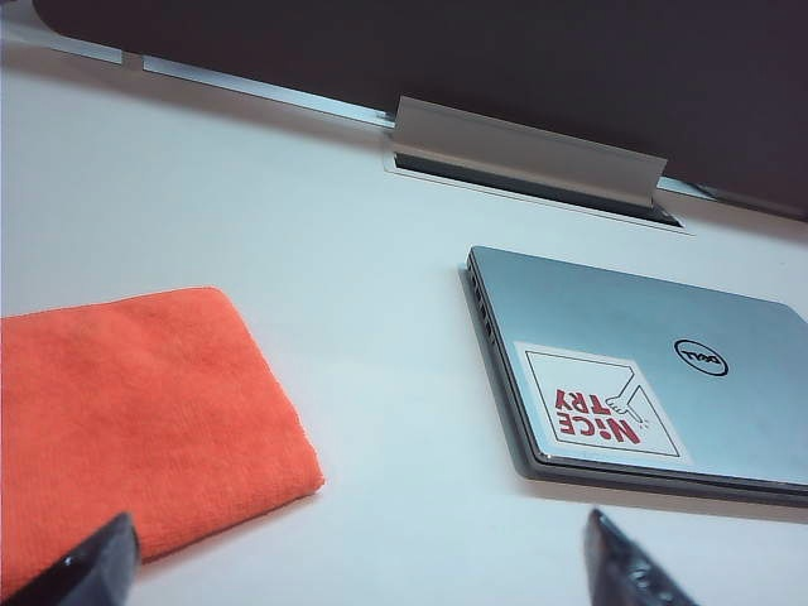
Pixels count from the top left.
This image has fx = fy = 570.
Is it true or false that the laptop lies on the side of the rag opposite the right?
[1] true
[2] false
2
If the laptop rolls and bumps the rag, does the rag get pushed left or right as the camera sees it?
[1] left
[2] right
1
